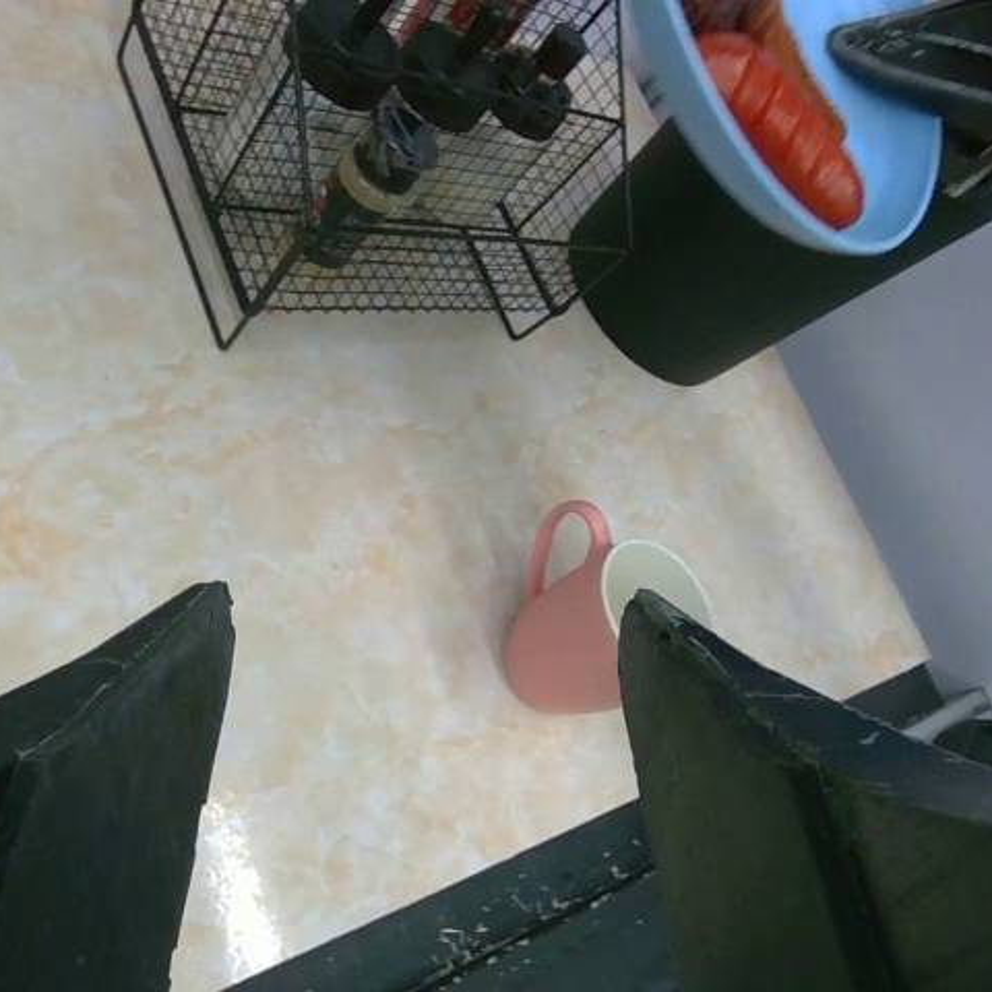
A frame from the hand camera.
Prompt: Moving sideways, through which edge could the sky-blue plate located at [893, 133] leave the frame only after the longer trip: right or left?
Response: left

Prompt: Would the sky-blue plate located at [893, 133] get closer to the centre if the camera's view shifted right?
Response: yes

